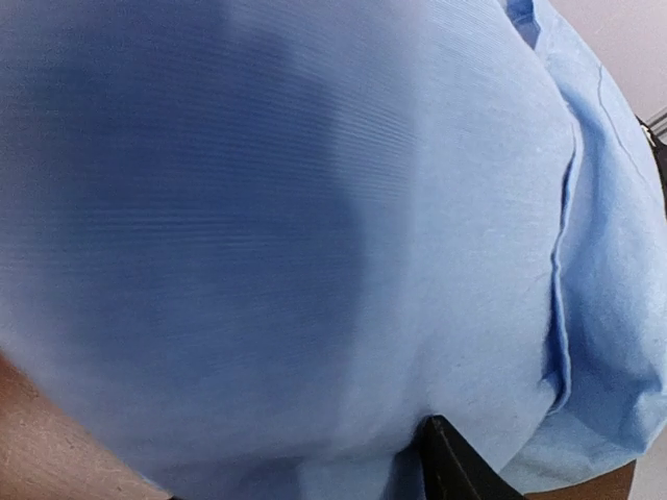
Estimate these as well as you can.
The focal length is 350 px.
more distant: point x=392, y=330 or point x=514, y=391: Point x=514, y=391
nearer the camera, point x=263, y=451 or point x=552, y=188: Point x=263, y=451
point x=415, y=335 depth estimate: 87 millimeters
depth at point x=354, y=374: 78 millimeters
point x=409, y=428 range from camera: 84 millimeters
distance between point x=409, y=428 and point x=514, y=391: 47 millimeters
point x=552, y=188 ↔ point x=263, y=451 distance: 131 millimeters
